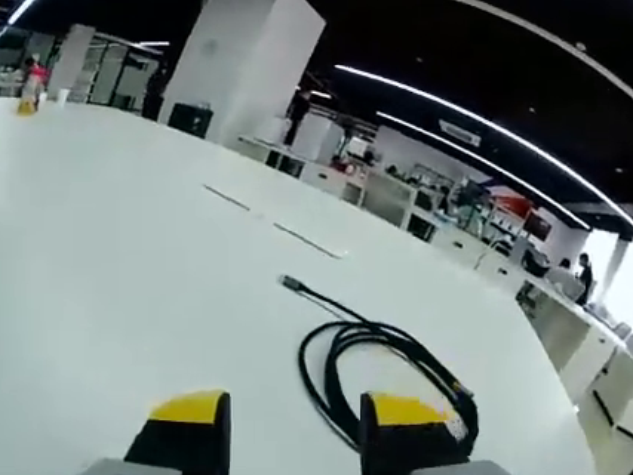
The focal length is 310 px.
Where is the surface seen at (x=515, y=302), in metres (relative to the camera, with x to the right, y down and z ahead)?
(0.610, 0.185, 0.800)

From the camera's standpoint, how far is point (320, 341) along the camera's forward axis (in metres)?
0.255

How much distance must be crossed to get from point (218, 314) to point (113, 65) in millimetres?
7196

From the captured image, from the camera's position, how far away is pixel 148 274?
0.779ft

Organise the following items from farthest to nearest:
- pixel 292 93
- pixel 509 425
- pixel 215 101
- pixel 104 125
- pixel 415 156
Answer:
pixel 415 156 → pixel 292 93 → pixel 215 101 → pixel 104 125 → pixel 509 425

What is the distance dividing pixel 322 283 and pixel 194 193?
28.8 centimetres

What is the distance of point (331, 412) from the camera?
17.7 cm

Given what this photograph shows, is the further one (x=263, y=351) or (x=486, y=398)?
(x=486, y=398)

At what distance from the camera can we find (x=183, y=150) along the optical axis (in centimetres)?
87.3

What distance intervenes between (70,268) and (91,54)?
7.455m

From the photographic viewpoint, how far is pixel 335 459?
0.144 meters

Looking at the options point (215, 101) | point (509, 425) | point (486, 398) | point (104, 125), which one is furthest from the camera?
point (215, 101)

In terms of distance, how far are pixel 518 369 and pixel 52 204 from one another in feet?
2.129

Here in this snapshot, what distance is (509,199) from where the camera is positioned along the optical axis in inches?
197.89

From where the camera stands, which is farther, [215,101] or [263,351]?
[215,101]

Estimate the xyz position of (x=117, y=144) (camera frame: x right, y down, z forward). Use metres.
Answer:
(-0.498, -0.249, 0.654)

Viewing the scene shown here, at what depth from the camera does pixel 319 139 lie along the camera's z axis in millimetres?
2609

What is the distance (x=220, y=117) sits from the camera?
9.646 feet

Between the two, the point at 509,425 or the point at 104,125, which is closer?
the point at 509,425

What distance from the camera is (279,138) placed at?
2.974 metres

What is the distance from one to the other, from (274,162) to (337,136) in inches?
34.82

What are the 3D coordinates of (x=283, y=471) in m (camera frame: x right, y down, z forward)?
(-0.015, 0.119, 0.126)

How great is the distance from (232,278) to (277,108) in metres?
3.667
